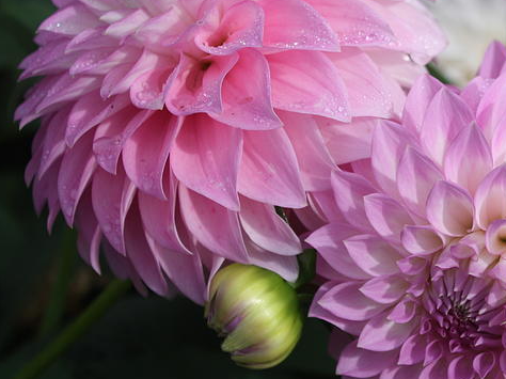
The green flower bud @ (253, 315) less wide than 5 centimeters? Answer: Yes.
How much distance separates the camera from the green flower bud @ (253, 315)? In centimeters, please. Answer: ~42.1 centimeters.
